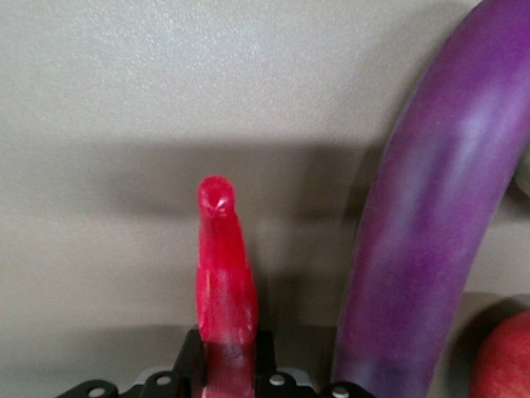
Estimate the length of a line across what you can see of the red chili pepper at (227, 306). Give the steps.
Actual span: about 2.3 cm
Opposite edges: (196, 306), (257, 306)
Apparent span = 257 - 196 = 61 px
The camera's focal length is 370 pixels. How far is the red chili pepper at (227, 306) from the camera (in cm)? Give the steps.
Depth = focal length * actual span / apparent span = 370 * 2.3 / 61 = 14.0 cm
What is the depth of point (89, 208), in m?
0.14
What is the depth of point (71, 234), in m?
0.15
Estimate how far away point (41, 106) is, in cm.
13.2
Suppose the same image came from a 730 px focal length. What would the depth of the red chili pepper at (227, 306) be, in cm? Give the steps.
Depth = focal length * actual span / apparent span = 730 * 2.3 / 61 = 27.5 cm
